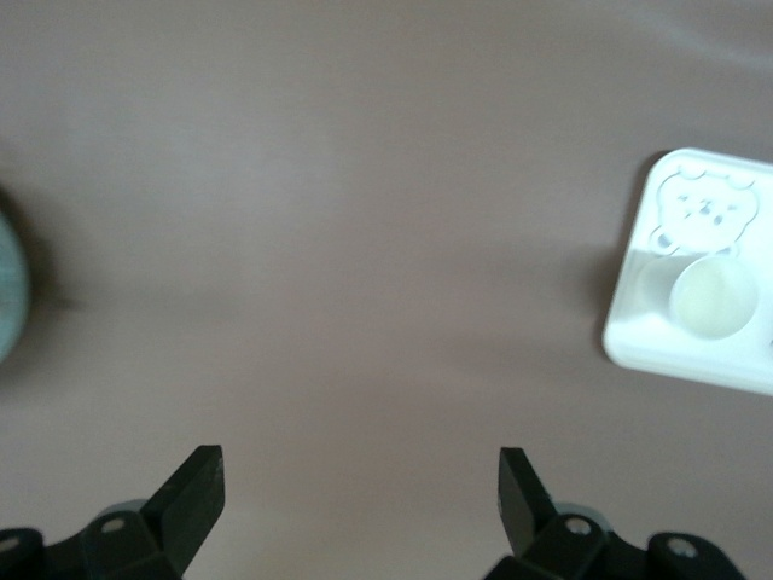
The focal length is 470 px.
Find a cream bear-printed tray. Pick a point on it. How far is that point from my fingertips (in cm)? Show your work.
Where the fingertips would meet: pixel (360, 472), depth ≈ 16.4 cm
Cream bear-printed tray: pixel (707, 202), depth ≈ 45.8 cm
Ahead = object depth - fingertip depth = 45.8 - 16.4 = 29.4 cm
Right of the fingertips ≈ 32.3 cm
Down from the fingertips ≈ -15.4 cm
Distance = sqrt(ahead^2 + right^2 + down^2) = sqrt(29.4^2 + 32.3^2 + (-15.4)^2) = 46.3 cm
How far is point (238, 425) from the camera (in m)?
0.510
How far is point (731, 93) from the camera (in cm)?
44.5
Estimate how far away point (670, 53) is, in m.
0.440
